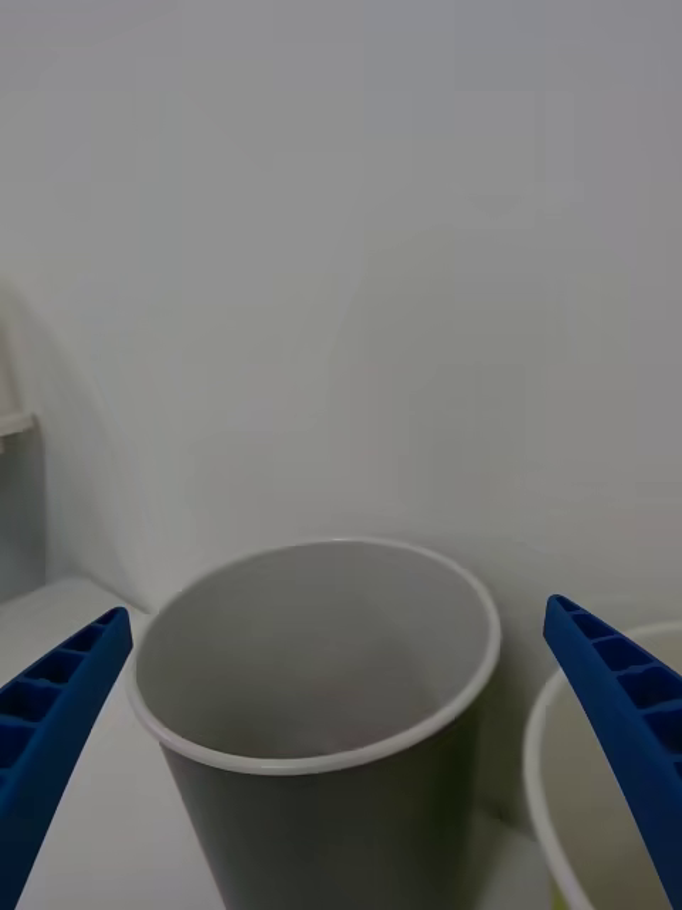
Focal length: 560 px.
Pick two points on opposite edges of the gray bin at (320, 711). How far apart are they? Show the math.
Real span ≈ 15.6 cm
Opposite edges: (145, 725), (478, 725)
Apparent span = 478 − 145 = 333 px
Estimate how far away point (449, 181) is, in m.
0.32
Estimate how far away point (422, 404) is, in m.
0.37
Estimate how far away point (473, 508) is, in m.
0.37
